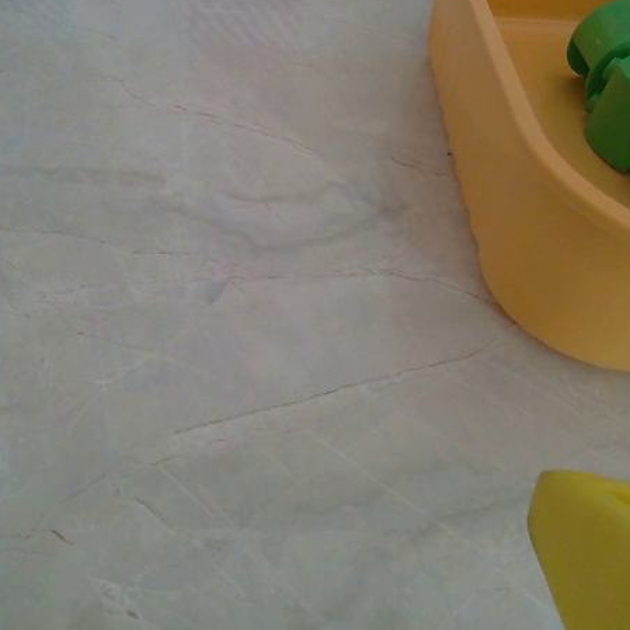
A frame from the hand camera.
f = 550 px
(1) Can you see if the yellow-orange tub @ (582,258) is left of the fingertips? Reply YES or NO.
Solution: NO
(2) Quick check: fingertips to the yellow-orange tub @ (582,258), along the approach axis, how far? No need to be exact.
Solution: 6 centimeters forward.
